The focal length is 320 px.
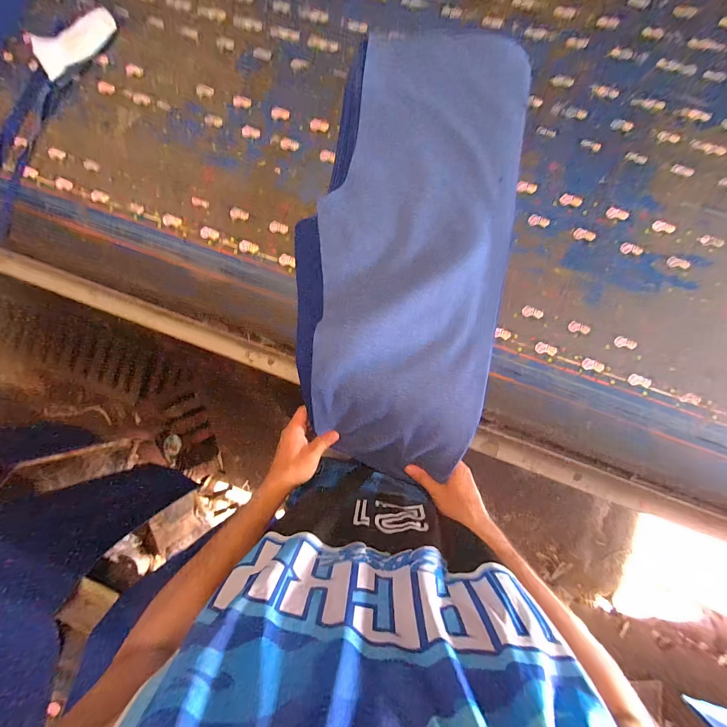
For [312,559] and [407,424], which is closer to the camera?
[312,559]

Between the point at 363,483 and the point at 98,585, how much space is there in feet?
1.78

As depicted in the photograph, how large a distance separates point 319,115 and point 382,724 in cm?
78.1

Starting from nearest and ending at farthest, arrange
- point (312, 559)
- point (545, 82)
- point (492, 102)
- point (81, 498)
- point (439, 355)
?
1. point (312, 559)
2. point (439, 355)
3. point (492, 102)
4. point (545, 82)
5. point (81, 498)

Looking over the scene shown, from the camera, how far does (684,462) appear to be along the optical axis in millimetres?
483

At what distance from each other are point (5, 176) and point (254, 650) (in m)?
0.93

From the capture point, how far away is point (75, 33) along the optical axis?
0.64 meters

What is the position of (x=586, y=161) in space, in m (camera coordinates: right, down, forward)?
(0.384, -0.349, 0.555)

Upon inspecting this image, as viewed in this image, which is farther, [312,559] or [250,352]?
[250,352]

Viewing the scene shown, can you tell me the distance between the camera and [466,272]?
0.48m

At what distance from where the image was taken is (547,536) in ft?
4.65

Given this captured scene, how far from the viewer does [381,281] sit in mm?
481

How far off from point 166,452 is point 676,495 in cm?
178.8

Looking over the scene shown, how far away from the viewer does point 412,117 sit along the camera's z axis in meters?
0.53

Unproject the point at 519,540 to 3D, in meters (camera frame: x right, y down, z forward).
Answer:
(0.681, 0.775, 1.409)

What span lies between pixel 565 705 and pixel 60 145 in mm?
1048

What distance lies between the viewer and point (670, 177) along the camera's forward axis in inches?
21.50

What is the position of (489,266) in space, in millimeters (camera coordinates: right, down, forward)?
(191, -147, 487)

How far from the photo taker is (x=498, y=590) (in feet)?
0.98

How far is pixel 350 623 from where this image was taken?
0.779ft

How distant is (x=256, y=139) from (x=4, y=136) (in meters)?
0.52

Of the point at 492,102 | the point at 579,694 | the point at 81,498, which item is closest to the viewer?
the point at 579,694

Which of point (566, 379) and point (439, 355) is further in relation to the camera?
point (566, 379)
